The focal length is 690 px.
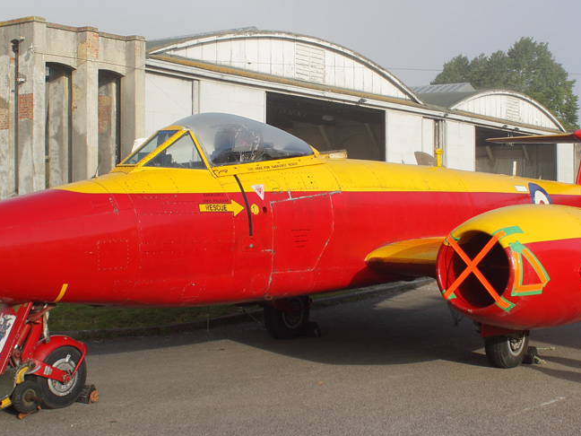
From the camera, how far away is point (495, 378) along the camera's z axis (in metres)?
6.87

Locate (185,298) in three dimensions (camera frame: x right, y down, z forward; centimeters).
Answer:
(-93, 71, 607)

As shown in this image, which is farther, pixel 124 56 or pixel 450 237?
pixel 124 56

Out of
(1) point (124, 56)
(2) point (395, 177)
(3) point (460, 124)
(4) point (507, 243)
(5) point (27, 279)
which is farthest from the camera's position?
(3) point (460, 124)

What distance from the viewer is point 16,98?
14.5 metres

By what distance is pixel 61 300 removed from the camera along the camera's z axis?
5350mm

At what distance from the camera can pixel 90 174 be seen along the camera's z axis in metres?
15.2

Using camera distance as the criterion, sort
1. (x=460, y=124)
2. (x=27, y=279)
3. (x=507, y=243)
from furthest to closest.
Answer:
(x=460, y=124)
(x=507, y=243)
(x=27, y=279)

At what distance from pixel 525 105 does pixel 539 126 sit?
5.06 feet

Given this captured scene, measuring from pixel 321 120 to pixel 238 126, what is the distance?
23322mm

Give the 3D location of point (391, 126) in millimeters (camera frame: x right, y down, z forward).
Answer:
(3433, -3121, 23320)

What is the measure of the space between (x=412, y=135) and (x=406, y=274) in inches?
679

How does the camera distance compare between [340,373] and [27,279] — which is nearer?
[27,279]

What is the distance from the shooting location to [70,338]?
5910mm

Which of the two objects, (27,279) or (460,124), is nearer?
(27,279)

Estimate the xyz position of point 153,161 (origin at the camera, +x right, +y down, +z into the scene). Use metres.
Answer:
(-1.24, -0.52, 6.27)

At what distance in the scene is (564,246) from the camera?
6.33 metres

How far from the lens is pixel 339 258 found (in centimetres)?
729

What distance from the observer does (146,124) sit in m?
16.1

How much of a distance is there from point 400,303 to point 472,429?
6946mm

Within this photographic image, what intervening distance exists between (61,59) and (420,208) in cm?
968

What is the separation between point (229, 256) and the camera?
20.4 feet

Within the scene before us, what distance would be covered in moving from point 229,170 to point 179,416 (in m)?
2.26
